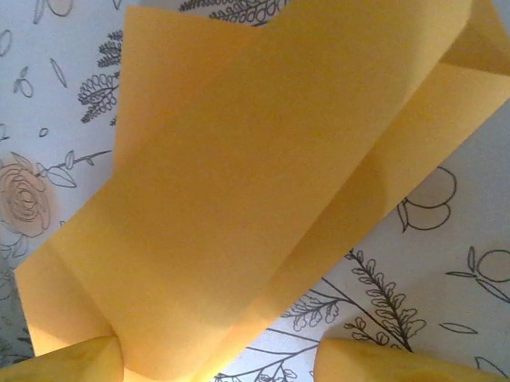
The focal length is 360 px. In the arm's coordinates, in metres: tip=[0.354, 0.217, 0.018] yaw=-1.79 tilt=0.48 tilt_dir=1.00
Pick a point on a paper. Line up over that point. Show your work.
Paper: pixel (187, 230)
Going straight down, the gripper lands at: (225, 352)
Offset right in the image ≈ -0.006 m
Offset up in the image ≈ 0.035 m
Image right, in the arm's axes = (cos(yaw), sin(yaw)) = (cos(-1.79), sin(-1.79)) = (-0.217, -0.976)
Image up, in the arm's axes = (-sin(yaw), cos(yaw)) = (0.976, -0.217)
Move = offset right × image right + offset up × image up = -0.006 × (-0.217, -0.976) + 0.035 × (0.976, -0.217) = (0.035, -0.002) m
Target = tip + move = (0.354, 0.217) + (0.035, -0.002) = (0.389, 0.215) m
Distance to move = √(0.035² + (-0.002)²) = 0.035 m
Lined up before moving (within 0.02 m)? 0.035 ≥ 0.02, so no
